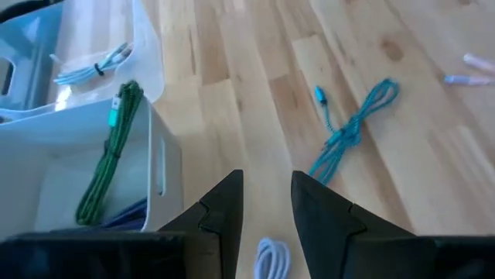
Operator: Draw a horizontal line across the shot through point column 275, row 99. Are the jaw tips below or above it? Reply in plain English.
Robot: The jaw tips appear below point column 275, row 99 in the shot.
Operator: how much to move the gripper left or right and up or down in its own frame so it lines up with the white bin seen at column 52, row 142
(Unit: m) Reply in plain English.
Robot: Move 0.235 m to the left and 0.041 m down.
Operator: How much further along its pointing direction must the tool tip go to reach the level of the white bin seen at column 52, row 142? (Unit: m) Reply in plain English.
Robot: Approximately 0.167 m.
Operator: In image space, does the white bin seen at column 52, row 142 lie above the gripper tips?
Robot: Yes.
